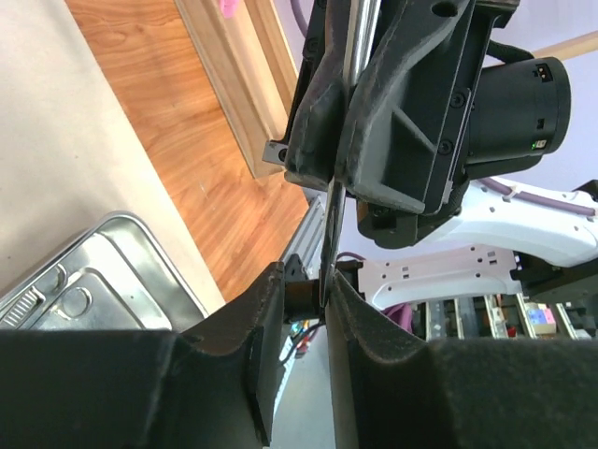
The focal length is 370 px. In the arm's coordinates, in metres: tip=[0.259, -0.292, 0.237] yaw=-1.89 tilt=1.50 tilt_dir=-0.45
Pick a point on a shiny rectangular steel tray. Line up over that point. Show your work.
Shiny rectangular steel tray: pixel (113, 280)
Where the gripper would land: (6, 331)
Error right in the image ≈ 0.063 m
Error up in the image ≈ 0.061 m
Image right, in the arm's axes = (cos(yaw), sin(yaw)) = (cos(-1.89), sin(-1.89)) = (-0.314, -0.949)
Image up, in the arm's axes = (-sin(yaw), cos(yaw)) = (0.949, -0.314)
Move = error right · image right + error up · image up = 0.063 · (-0.314, -0.949) + 0.061 · (0.949, -0.314) = (0.038, -0.079) m
New position = tip + move = (0.259, -0.292) + (0.038, -0.079) = (0.297, -0.371) m
Distance to move = √(0.038² + (-0.079)²) = 0.088 m
Lined up already (within 0.02 m)? 0.088 ≥ 0.02, so no
